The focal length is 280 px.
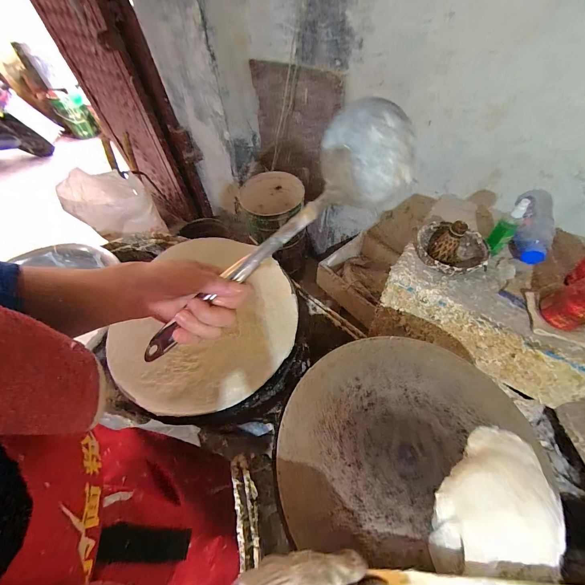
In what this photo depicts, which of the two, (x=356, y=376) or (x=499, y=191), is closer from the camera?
(x=356, y=376)

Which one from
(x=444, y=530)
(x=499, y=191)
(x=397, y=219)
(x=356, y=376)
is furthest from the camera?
(x=397, y=219)

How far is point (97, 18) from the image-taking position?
1118 millimetres

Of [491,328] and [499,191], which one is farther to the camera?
[499,191]

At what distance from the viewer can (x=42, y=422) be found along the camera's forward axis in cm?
19.4

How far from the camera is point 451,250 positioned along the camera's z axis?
599 millimetres

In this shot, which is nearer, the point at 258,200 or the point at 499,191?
the point at 499,191

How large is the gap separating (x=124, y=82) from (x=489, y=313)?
68.05 inches

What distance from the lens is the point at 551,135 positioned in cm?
82.7

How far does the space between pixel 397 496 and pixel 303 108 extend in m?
1.437

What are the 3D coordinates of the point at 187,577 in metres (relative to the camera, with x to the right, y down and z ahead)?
(-0.145, 0.394, 0.389)

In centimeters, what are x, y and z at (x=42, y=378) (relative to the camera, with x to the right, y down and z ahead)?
(-17.5, 6.0, 19.7)

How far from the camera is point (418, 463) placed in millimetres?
406

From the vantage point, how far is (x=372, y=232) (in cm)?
147.4

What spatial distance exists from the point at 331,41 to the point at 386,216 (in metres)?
0.708

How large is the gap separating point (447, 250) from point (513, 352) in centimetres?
24.5

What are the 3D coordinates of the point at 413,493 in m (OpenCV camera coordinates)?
(0.166, 0.276, 0.388)

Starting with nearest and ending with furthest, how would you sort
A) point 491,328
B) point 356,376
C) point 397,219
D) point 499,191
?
1. point 356,376
2. point 491,328
3. point 499,191
4. point 397,219

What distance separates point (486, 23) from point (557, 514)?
3.596 ft

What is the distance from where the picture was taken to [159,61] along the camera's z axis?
126.2cm

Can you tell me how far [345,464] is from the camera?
0.415 m

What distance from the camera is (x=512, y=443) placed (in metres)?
0.414

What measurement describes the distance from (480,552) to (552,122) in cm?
105.9
